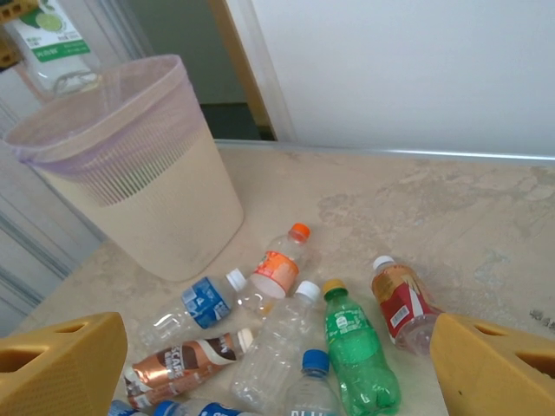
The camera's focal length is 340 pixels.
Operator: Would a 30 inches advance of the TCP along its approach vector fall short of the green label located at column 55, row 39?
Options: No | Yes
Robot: No
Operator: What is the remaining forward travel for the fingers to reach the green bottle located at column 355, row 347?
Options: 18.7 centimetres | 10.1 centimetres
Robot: 18.7 centimetres
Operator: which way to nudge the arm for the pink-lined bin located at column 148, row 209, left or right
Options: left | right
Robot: left
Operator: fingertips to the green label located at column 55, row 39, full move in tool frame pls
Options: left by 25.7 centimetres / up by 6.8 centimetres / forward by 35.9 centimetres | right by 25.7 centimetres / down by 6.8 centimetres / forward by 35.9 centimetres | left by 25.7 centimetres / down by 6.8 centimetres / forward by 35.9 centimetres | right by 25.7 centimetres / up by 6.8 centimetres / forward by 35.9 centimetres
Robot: left by 25.7 centimetres / up by 6.8 centimetres / forward by 35.9 centimetres
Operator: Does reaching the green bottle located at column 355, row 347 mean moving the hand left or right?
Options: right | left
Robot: right
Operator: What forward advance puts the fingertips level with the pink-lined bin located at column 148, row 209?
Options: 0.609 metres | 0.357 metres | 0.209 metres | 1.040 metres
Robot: 0.357 metres
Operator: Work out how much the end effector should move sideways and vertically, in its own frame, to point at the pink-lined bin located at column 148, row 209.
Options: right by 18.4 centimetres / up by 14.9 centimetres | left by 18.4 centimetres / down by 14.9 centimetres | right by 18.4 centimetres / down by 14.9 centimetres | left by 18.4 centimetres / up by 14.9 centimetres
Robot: left by 18.4 centimetres / down by 14.9 centimetres
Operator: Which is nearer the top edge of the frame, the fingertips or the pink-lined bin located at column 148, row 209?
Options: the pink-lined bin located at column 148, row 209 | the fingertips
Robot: the pink-lined bin located at column 148, row 209
